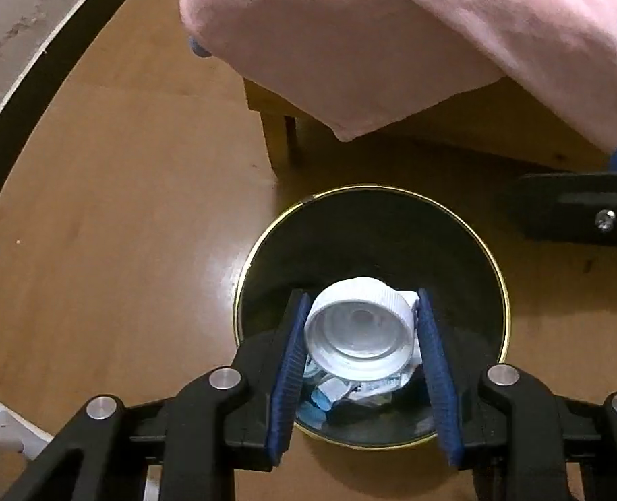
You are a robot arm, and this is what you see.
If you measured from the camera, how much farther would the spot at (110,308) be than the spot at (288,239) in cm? approx. 19.0cm
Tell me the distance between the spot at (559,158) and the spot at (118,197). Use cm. approx. 70.9cm
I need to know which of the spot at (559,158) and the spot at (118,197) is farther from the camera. the spot at (118,197)
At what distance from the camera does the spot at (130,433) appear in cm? approx. 7.2cm
